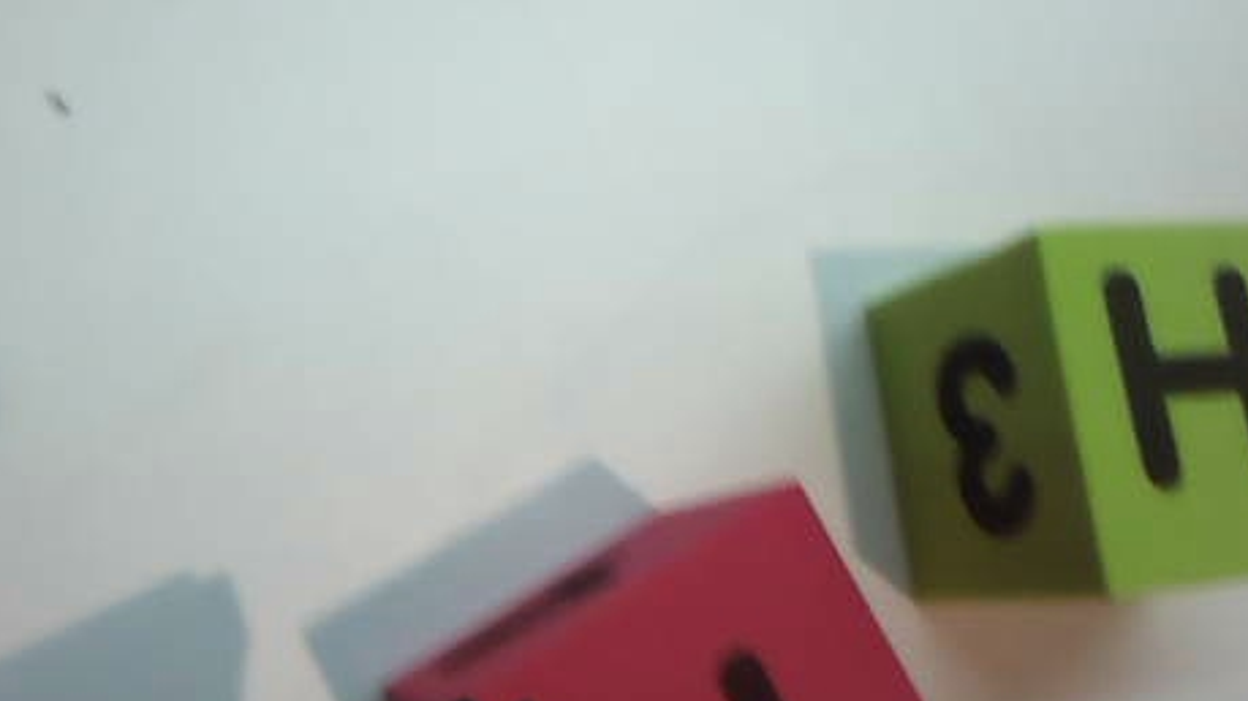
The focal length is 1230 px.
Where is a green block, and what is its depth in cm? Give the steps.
Location: (1116, 400)
Opposite edges: (1094, 228), (1148, 588)
Apparent size = sqrt((1148 - 1094)^2 + (588 - 228)^2) = 364 px
Actual size ≈ 5.0 cm
Distance from the camera = focal length * actual size / apparent size = 1230 * 5.0 / 364 = 16.9 cm
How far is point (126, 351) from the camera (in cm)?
18.1
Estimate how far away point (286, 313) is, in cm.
18.9
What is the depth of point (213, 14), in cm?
19.8
